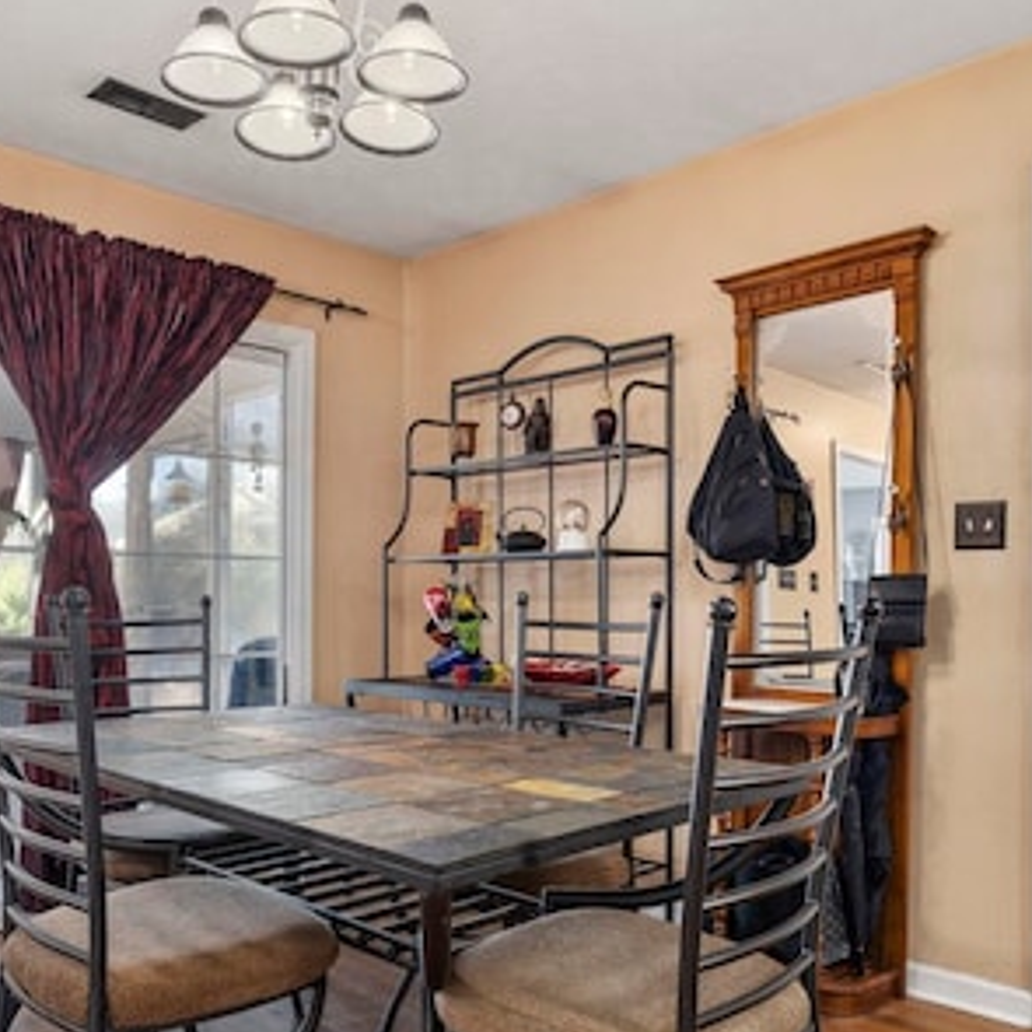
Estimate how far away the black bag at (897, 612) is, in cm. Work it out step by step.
Edge pixels: (897, 573), (897, 651)
True size ≈ 21.0 cm
Apparent size = 651 − 573 = 78 px
Focal length ≈ 1050 px
Depth = focal length × true size ÷ apparent size = 1050 × 21.0 ÷ 78 = 282.7 cm
